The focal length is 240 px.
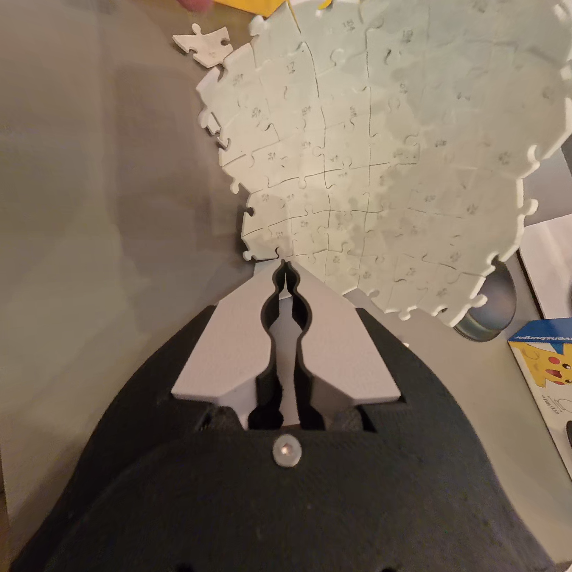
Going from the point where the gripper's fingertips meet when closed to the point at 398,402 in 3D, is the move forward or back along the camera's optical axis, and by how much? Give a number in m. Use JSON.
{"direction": "back", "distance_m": 0.089}

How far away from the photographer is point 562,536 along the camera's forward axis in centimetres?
20.0

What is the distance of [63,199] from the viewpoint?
125 millimetres

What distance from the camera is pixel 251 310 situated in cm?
9.4

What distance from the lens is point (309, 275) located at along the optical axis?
116mm

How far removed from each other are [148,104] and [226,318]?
0.151 meters

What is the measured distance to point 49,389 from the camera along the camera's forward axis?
0.360ft

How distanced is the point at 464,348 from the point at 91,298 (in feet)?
0.868

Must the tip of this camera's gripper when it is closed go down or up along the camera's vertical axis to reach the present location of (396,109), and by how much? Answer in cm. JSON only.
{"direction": "up", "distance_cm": 5.6}

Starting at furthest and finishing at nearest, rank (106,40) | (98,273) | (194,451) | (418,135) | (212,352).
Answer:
(106,40), (98,273), (418,135), (212,352), (194,451)

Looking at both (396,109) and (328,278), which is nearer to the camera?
(396,109)

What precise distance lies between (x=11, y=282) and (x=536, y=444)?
1.267ft

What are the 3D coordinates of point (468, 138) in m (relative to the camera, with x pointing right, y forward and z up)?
(0.067, 0.088, 0.054)

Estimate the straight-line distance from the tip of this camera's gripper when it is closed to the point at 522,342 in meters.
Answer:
0.222

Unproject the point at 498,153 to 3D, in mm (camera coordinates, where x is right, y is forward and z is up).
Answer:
(73, 82, 45)

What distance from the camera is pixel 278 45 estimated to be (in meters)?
0.084

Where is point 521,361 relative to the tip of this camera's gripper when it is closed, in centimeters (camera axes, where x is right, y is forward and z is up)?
(21.0, 6.2, -8.2)

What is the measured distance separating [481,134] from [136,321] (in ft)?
0.555

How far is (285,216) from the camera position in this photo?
0.133 m

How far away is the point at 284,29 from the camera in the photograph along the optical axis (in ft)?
0.265

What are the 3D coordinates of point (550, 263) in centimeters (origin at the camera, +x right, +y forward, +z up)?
(28.7, 26.0, 2.4)

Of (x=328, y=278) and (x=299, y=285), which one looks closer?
(x=299, y=285)

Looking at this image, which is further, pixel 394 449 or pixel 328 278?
pixel 328 278

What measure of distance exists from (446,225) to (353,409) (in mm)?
87

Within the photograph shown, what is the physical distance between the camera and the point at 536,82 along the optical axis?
6.7 cm

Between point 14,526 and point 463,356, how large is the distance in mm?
280

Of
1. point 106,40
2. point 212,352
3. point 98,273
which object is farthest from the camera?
point 106,40
